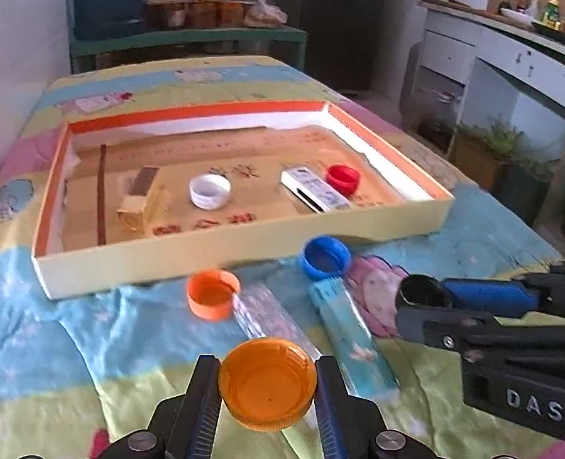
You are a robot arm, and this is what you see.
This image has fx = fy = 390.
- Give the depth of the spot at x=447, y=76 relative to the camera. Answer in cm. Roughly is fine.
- Approx. 146 centimetres
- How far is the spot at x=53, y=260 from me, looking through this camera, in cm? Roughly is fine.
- Approx. 19 centimetres
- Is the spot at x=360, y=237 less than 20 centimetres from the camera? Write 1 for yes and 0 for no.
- 0
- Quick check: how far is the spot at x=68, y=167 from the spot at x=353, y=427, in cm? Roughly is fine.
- Approx. 34 centimetres
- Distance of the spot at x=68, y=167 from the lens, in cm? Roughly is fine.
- Approx. 32 centimetres
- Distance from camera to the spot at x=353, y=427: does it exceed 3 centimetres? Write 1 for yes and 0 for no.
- 1
